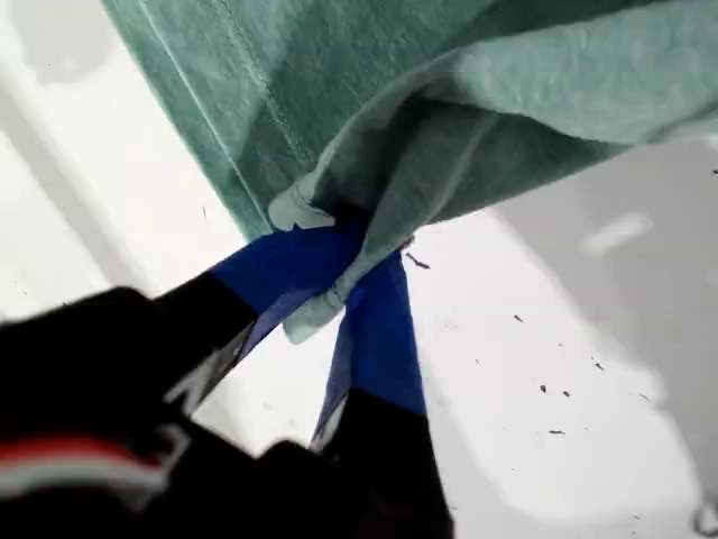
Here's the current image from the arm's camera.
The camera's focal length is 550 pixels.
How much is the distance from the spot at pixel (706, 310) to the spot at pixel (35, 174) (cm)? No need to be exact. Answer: 30 cm
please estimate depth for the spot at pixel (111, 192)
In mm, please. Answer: 262 mm
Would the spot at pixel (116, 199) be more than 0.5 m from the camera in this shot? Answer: No
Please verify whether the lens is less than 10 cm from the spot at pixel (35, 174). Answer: No
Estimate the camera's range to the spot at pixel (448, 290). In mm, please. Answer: 213 mm
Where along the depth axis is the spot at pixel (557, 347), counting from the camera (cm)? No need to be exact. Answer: 21 cm
